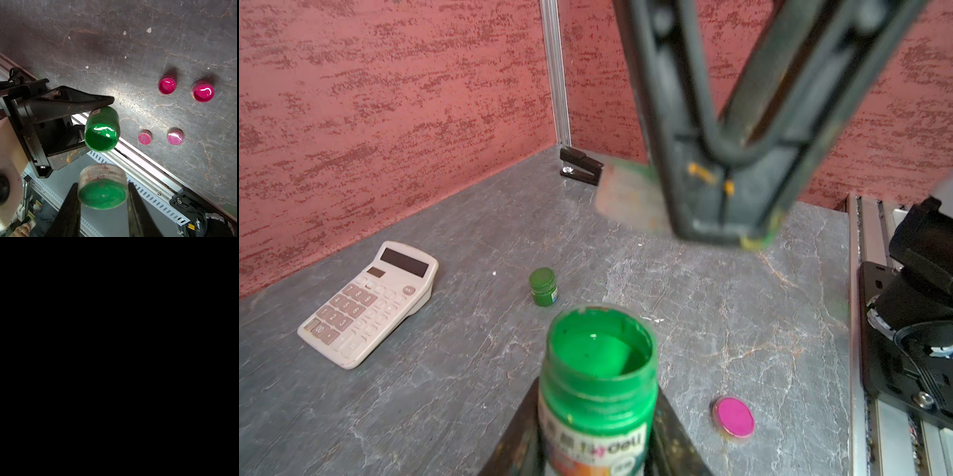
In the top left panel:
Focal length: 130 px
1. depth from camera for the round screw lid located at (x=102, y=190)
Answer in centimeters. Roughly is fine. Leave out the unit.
8
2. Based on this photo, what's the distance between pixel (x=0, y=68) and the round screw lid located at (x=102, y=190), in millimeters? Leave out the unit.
595
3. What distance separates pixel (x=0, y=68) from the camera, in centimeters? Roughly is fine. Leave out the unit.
44
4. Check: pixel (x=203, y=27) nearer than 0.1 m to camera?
no
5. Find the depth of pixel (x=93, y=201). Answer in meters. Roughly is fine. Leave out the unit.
0.08
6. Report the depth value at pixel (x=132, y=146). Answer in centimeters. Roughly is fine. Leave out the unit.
37
